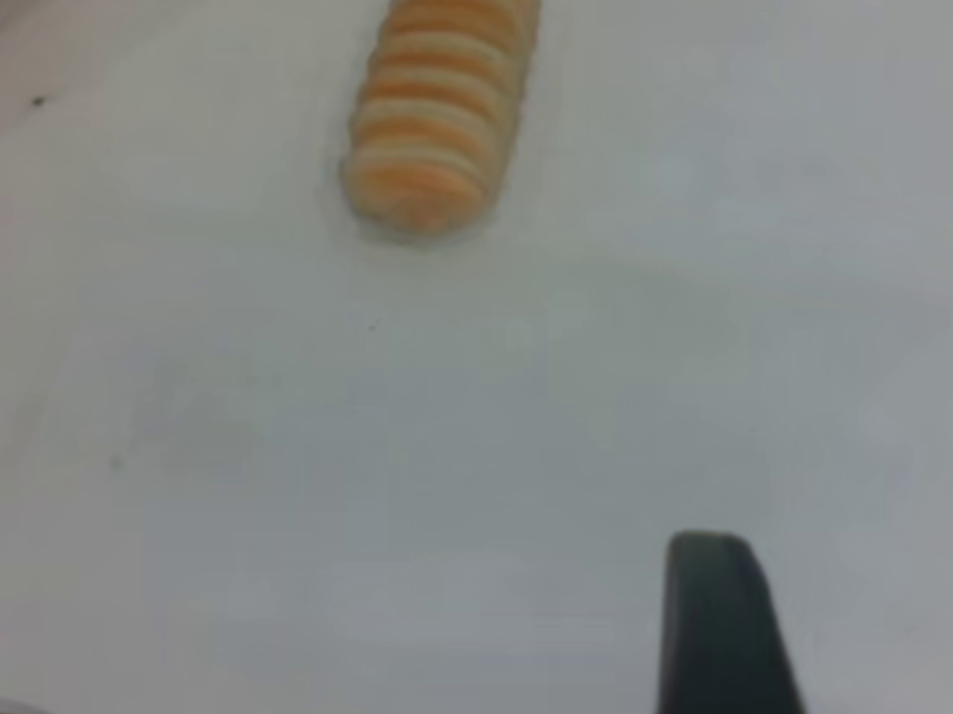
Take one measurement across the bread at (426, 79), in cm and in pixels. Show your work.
Physical size ≈ 6.4 cm
Edges: (369, 65), (521, 103)
Size in pixels = √((521 - 369)² + (103 - 65)²) = 157 px
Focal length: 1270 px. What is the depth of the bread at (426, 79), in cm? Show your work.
Depth = focal length × physical size / size in pixels = 1270 × 6.4 / 157 = 51.8 cm
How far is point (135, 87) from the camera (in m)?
0.544
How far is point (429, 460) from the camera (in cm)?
45.4
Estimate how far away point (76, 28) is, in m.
0.560
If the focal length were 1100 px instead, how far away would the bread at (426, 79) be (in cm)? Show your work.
Depth = focal length × physical size / size in pixels = 1100 × 6.4 / 157 = 44.8 cm
